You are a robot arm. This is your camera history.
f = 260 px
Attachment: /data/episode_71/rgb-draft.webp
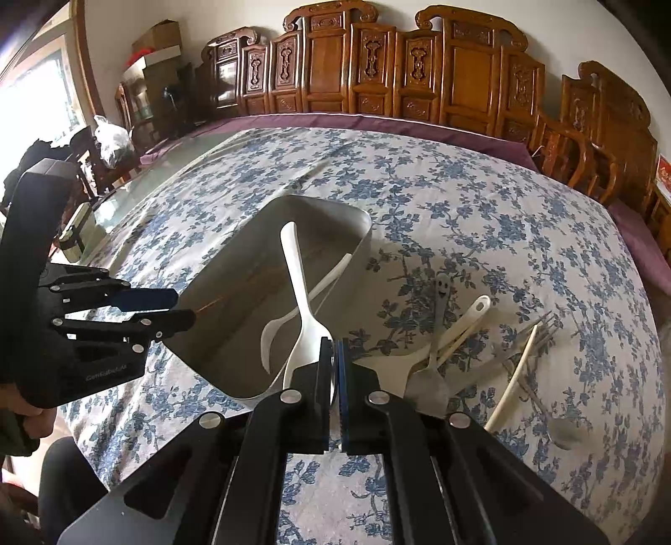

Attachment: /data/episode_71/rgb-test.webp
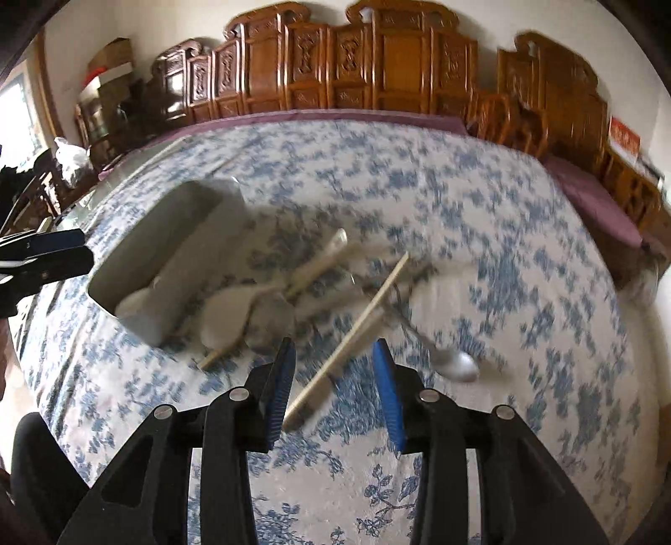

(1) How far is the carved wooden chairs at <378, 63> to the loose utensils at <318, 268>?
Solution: 118.5 centimeters
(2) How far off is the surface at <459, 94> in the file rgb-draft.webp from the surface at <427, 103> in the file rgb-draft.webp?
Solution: 16.3 centimeters
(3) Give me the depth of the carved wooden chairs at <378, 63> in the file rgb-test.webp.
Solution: 85.5 centimeters
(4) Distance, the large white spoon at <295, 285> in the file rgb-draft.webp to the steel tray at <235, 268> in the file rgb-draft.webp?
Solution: 12.4 centimeters
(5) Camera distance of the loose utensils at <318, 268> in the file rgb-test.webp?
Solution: 25.2 centimeters
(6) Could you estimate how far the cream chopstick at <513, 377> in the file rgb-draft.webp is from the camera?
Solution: 17.8 centimeters
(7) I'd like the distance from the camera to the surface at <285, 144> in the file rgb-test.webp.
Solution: 47.6 centimeters
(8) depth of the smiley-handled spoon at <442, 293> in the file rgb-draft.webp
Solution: 24.6 centimeters
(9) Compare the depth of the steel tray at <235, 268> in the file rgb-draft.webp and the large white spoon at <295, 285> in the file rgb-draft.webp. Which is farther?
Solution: the steel tray
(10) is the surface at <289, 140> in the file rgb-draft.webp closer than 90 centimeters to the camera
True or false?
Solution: true
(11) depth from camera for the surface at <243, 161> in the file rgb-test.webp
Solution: 44.1 centimeters
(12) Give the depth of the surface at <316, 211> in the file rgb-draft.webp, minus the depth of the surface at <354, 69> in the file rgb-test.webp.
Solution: -61.7 centimeters
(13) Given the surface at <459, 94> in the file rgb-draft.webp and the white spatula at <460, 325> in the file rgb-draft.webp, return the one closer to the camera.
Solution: the white spatula at <460, 325> in the file rgb-draft.webp
